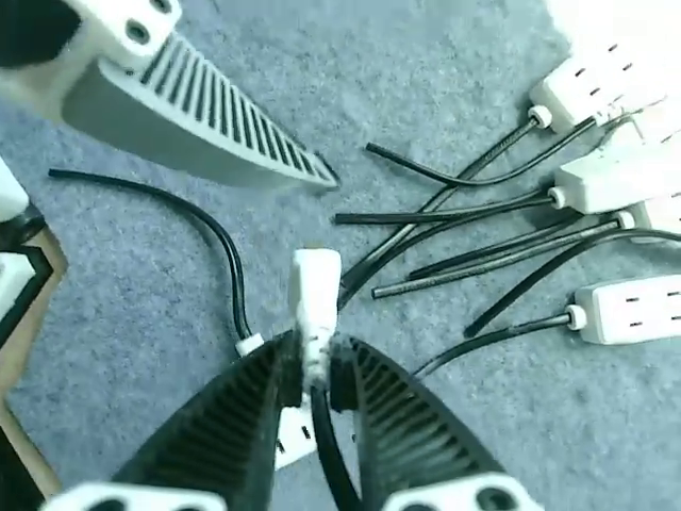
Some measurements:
The surface at [266, 449] lies at a distance from the outlet sockets at [627, 310] of about 19.6 centimeters.
The camera sees the outlet sockets at [627, 310] at a depth of 22.4 centimeters.
The camera is separated from the surface at [266, 449] by 9.1 centimeters.
The surface at [590, 70] appears at a camera distance of 22.9 centimeters.
From where the picture was taken, the surface at [581, 464] is about 23.6 centimeters away.
The vector from the surface at [355, 56] to the surface at [581, 464] has a length of 22.8 centimeters.
The estimated depth of the surface at [493, 263] from the camera is 23.2 centimeters.
The depth of the surface at [596, 199] is 21.6 centimeters.
